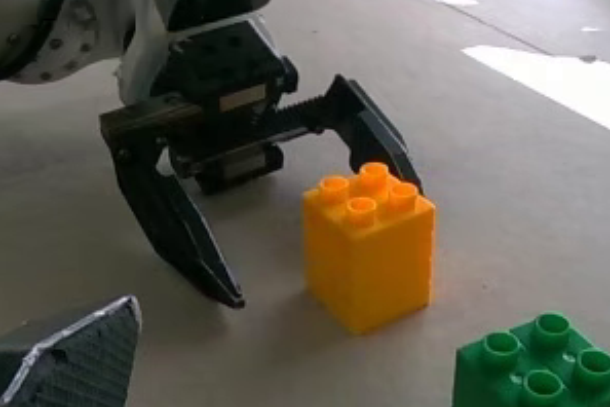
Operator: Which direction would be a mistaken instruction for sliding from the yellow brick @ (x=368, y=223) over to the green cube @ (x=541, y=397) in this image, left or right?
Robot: left
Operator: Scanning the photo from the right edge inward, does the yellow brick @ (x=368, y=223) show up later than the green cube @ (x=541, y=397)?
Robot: yes
